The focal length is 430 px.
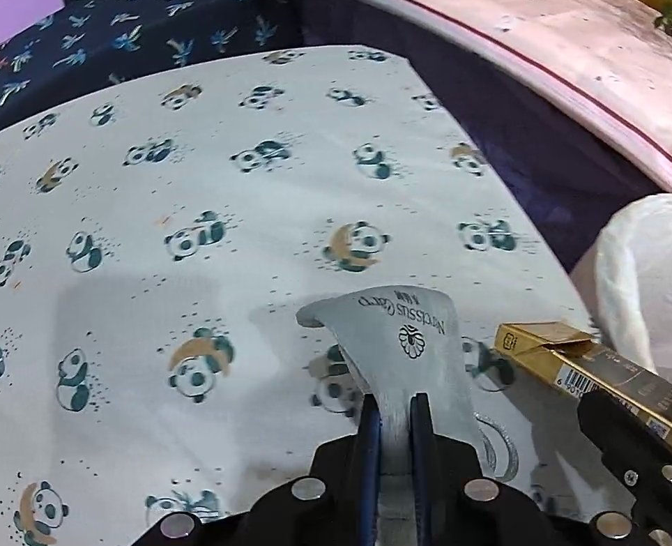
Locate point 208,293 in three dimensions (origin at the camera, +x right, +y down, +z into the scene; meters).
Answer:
(-0.064, 0.010, 0.208)

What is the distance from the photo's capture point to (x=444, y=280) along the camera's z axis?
21.7 cm

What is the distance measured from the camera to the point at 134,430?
0.168 meters

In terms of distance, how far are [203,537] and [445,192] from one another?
0.232 meters

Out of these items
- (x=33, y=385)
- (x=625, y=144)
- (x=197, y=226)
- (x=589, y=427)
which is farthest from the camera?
(x=625, y=144)

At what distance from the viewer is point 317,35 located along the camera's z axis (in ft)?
2.211

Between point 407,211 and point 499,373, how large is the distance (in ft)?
0.347

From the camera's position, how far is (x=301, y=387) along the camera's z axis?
182 mm

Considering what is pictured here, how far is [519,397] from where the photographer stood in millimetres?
179

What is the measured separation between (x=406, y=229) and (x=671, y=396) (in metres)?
0.161

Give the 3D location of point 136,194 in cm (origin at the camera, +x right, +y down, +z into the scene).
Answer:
(-12.6, -4.9, 24.6)

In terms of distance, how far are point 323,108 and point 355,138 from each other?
4.3 cm

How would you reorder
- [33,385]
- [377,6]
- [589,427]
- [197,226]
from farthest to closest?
[377,6] → [197,226] → [33,385] → [589,427]

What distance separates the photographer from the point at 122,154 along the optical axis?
0.879ft

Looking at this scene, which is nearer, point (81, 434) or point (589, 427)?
point (589, 427)

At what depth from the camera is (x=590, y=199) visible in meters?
0.486

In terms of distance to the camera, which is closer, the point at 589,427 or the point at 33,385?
the point at 589,427

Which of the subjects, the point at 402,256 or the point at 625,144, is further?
the point at 625,144

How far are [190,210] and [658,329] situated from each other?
0.438 meters

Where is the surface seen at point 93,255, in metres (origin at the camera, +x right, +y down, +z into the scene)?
(-0.142, -0.012, 0.221)

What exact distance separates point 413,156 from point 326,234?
0.089 metres

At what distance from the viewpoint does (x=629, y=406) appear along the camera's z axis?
0.118 meters

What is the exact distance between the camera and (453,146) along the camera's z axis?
0.929 feet
